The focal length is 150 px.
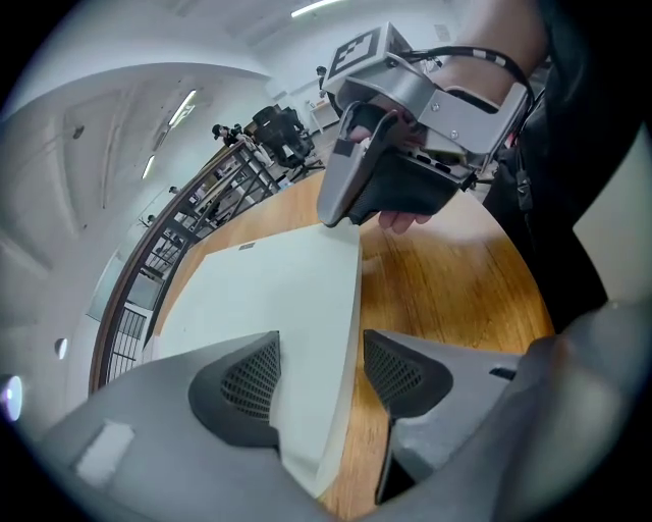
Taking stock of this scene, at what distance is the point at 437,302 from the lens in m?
0.13

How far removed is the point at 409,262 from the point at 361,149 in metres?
0.13

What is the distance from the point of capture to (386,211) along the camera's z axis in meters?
0.15

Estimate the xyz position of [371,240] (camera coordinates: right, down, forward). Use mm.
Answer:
(65, -25, 206)

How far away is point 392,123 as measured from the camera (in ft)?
0.27

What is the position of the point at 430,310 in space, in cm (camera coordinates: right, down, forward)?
(10.4, 5.1, 12.9)

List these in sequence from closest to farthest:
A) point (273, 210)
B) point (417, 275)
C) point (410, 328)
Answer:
point (410, 328) → point (417, 275) → point (273, 210)

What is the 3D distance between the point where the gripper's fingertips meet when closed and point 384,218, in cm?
12.0

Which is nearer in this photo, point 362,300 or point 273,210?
point 362,300

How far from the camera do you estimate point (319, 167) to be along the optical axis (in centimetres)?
212.8

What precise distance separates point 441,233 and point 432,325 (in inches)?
4.43

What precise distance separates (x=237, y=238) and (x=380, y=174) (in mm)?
398

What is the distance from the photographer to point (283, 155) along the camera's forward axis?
5.771 ft

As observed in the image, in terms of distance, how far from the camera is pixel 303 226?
0.908 feet

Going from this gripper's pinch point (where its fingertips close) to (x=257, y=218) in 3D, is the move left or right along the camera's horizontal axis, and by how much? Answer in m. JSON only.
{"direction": "left", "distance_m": 0.192}

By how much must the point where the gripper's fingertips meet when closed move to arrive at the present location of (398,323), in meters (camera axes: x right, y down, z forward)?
(0.066, 0.011, 0.026)

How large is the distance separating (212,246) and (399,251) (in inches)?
22.51

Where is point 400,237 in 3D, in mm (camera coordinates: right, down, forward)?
(101, -27, 189)

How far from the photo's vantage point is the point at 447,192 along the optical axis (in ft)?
0.34

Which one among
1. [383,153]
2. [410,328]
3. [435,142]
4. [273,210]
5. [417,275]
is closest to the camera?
[435,142]

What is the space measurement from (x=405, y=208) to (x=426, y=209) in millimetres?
19

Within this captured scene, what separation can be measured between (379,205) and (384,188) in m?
0.02

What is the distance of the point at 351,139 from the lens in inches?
3.89

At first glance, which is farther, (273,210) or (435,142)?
(273,210)

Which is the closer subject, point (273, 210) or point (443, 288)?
point (443, 288)

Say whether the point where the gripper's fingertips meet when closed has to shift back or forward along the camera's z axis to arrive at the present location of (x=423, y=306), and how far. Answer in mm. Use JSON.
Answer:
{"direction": "forward", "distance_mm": 24}

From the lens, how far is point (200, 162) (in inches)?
163.27
